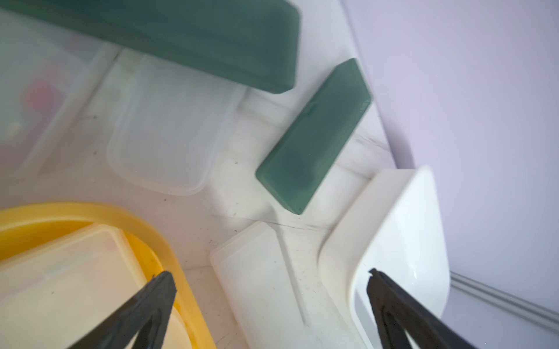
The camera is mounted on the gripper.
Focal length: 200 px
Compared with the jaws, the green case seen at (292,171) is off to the right.
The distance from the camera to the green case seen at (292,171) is 21.7 centimetres.
